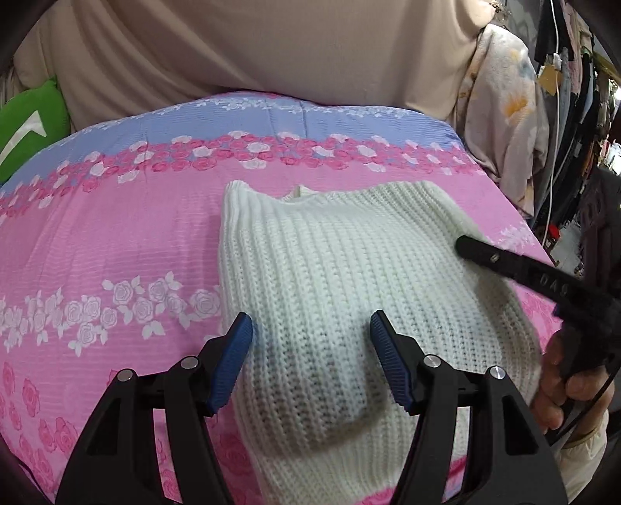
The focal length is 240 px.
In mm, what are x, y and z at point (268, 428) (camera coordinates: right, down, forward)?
(-20, 86, 93)

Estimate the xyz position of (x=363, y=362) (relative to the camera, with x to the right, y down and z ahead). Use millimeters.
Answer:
(27, 55, 109)

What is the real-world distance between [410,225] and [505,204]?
0.464 metres

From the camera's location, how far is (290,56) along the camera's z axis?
43.0cm

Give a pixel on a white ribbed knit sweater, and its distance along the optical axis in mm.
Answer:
(321, 272), 137 mm

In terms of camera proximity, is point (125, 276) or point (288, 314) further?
point (125, 276)

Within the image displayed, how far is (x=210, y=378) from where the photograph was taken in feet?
0.221

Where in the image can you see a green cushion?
(30, 120)

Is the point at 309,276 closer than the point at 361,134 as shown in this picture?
Yes

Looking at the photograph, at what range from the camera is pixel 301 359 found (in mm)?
108

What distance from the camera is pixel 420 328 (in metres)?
0.122

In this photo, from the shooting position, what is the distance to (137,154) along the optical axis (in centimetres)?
30.1

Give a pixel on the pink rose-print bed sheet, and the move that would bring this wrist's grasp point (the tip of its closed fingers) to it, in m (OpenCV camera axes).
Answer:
[117, 253], offset (-0.198, -0.035, 0.056)

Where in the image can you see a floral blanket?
[500,117]

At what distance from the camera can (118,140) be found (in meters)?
0.310

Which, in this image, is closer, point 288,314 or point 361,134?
point 288,314

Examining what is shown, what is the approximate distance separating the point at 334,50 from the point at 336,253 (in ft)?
1.909

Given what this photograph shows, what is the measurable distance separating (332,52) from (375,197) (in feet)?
1.638

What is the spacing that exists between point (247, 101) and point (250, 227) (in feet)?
1.481

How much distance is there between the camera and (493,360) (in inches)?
4.22

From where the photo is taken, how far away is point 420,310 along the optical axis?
130 mm
